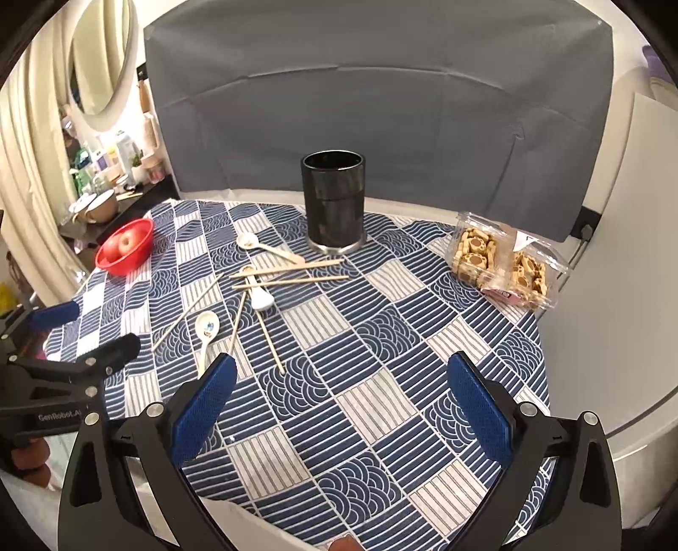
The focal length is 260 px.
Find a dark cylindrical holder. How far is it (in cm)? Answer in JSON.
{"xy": [333, 176], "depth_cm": 36.5}
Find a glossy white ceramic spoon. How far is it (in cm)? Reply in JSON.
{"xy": [248, 242], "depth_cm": 49.5}
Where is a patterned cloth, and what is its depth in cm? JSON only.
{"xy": [361, 442], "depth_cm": 25.0}
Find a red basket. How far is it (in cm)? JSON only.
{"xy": [126, 265], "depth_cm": 42.2}
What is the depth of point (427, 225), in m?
0.52
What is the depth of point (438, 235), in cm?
49.0
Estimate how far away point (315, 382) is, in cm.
30.3
